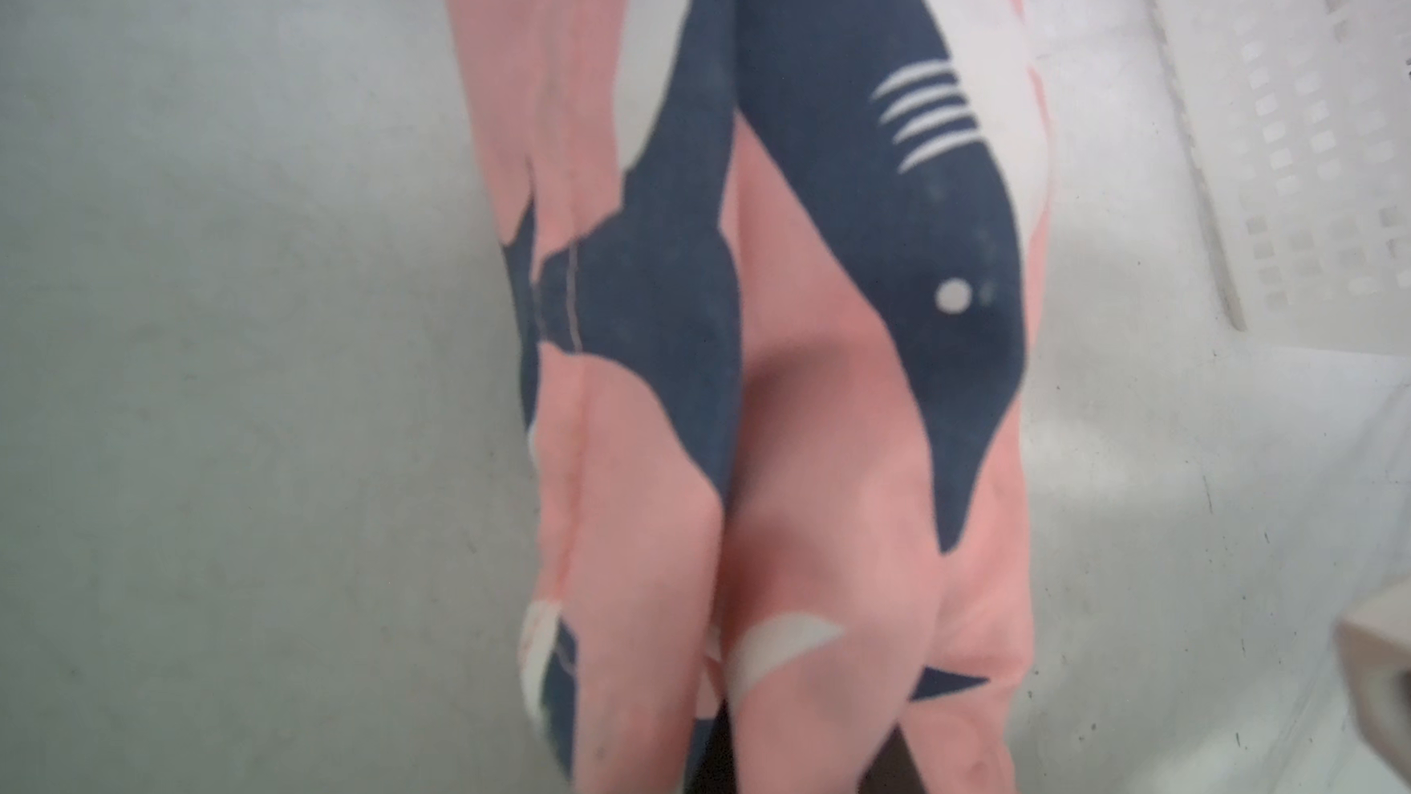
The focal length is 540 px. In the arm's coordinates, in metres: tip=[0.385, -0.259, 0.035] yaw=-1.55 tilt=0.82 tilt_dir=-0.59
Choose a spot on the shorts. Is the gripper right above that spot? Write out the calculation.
Shorts: pixel (828, 299)
Spot straight below the gripper: (730, 638)
Offset right in the picture ≈ -0.013 m (measured parallel to the ground, though from here the point appears right of the landing spot)
Offset up in the picture ≈ 0.052 m
Picture right, in the arm's axes = (cos(yaw), sin(yaw)) = (cos(-1.55), sin(-1.55)) = (0.021, -1.000)
Picture up, in the arm's axes = (-sin(yaw), cos(yaw)) = (1.000, 0.021)
Move = offset right · picture right + offset up · picture up = -0.013 · (0.021, -1.000) + 0.052 · (1.000, 0.021) = (0.052, 0.014) m
New position = tip + move = (0.385, -0.259) + (0.052, 0.014) = (0.437, -0.245) m
Length of the move = √(0.052² + 0.014²) = 0.054 m
Lined up (within 0.02 m)? 0.054 ≥ 0.02, so no
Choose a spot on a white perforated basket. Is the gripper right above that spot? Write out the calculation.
White perforated basket: pixel (1329, 129)
Spot straight below the gripper: (730, 638)
Offset right in the picture ≈ 0.230 m
Offset up in the picture ≈ 0.151 m
Picture right, in the arm's axes = (cos(yaw), sin(yaw)) = (cos(-1.55), sin(-1.55)) = (0.021, -1.000)
Picture up, in the arm's axes = (-sin(yaw), cos(yaw)) = (1.000, 0.021)
Move = offset right · picture right + offset up · picture up = 0.230 · (0.021, -1.000) + 0.151 · (1.000, 0.021) = (0.156, -0.227) m
New position = tip + move = (0.385, -0.259) + (0.156, -0.227) = (0.541, -0.486) m
Length of the move = √(0.156² + (-0.227)²) = 0.275 m
Lined up (within 0.02 m)? 0.275 ≥ 0.02, so no
